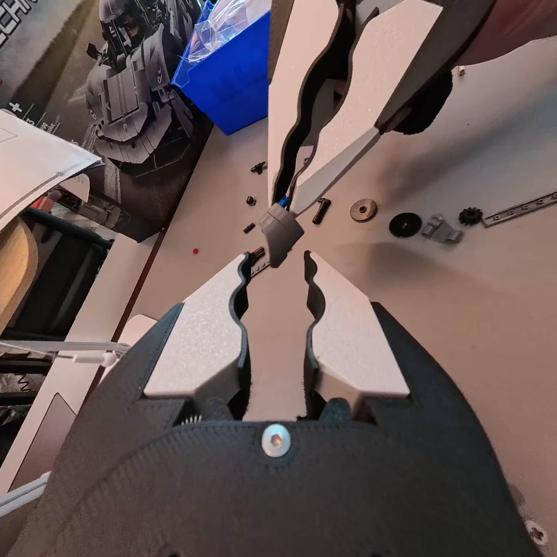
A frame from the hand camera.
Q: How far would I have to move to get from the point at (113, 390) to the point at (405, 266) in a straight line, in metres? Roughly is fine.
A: 0.20 metres
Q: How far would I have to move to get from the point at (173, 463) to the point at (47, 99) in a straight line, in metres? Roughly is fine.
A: 0.41 metres
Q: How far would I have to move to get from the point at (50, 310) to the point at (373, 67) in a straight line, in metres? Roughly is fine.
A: 1.30 metres
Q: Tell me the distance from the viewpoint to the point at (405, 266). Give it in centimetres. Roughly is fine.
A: 19 centimetres
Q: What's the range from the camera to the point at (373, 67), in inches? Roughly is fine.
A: 4 inches
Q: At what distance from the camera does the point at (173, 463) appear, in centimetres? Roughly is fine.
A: 5 centimetres
